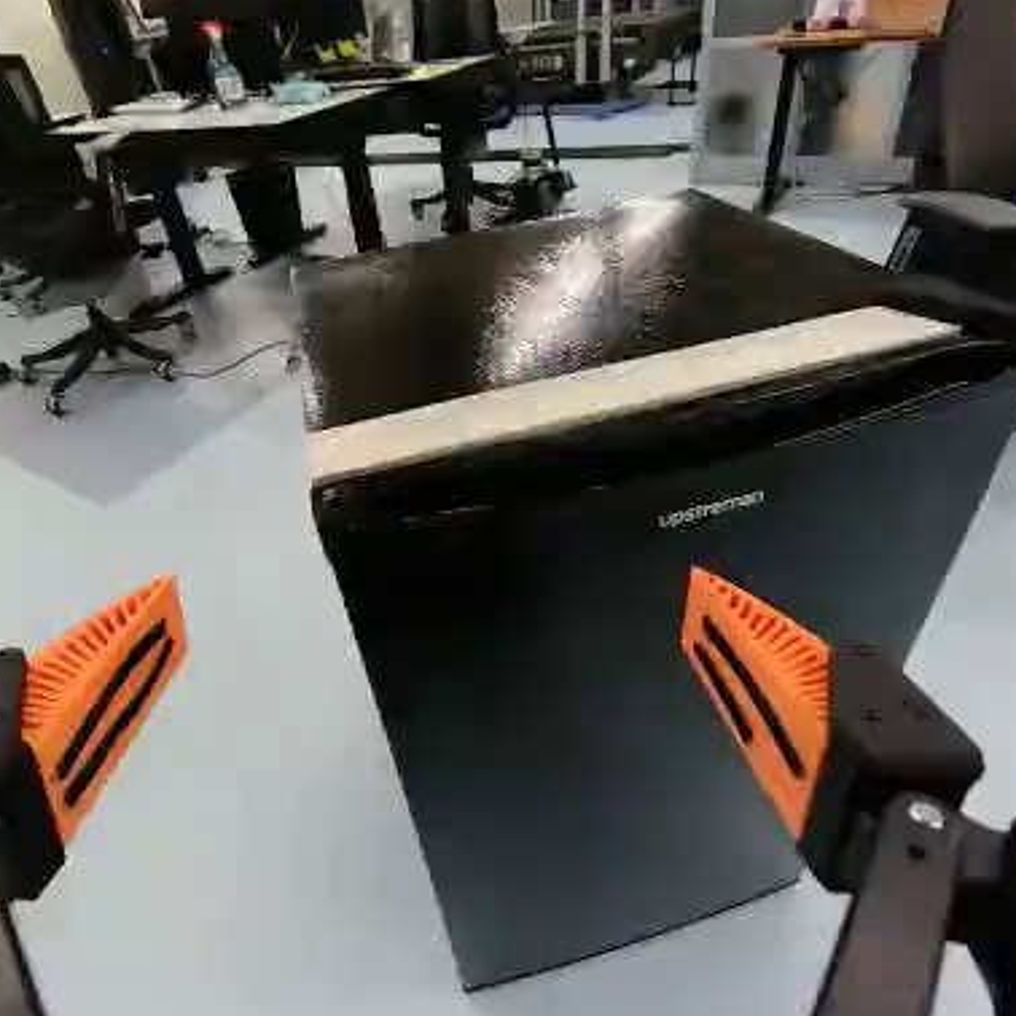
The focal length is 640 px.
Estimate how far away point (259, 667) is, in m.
1.256
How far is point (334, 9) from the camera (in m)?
2.240
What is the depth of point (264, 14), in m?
2.163
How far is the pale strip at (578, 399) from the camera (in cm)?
42.4
